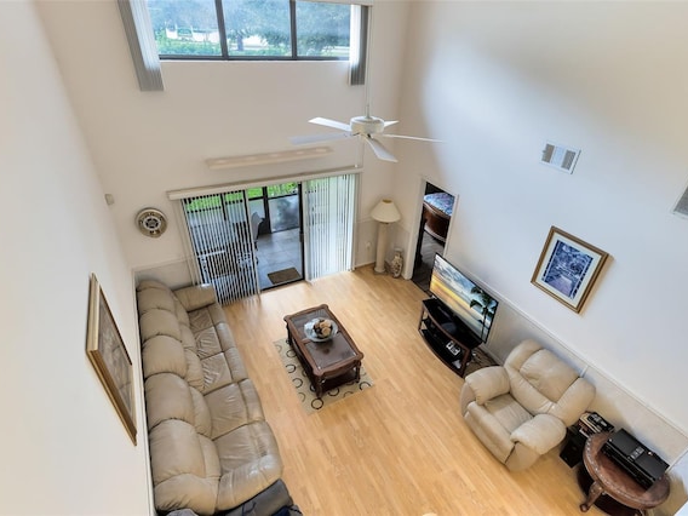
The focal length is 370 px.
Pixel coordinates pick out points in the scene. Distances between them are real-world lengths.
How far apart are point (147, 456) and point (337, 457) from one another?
1979 millimetres

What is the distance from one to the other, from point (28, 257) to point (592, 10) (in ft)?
14.6

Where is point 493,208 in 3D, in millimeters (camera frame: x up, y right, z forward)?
(643, 1963, 4722)

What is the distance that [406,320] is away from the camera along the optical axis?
5.99m

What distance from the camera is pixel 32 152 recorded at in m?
2.02

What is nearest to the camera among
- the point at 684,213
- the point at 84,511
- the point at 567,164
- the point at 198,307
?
the point at 84,511

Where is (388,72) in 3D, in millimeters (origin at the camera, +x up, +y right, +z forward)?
(2818, 677, 5516)

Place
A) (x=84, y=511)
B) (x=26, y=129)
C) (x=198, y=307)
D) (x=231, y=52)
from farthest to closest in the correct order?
1. (x=198, y=307)
2. (x=231, y=52)
3. (x=26, y=129)
4. (x=84, y=511)

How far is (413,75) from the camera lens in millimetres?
5469

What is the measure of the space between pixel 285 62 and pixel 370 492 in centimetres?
519

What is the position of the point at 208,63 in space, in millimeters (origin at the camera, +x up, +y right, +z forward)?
(2304, -1593, 4380)

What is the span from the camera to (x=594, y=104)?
3.35m

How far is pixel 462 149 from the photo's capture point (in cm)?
495

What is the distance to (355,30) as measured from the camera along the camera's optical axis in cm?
499

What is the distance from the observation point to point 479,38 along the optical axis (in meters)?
4.32

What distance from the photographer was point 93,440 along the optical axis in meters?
1.85

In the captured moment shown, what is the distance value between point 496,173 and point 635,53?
1774 millimetres

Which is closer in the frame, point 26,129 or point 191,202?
point 26,129

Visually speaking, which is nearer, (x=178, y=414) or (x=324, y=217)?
(x=178, y=414)

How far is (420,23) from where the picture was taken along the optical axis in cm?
509

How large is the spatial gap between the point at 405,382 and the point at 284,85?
14.2 ft

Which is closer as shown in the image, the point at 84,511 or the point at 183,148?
the point at 84,511

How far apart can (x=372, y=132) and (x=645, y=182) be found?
8.02ft
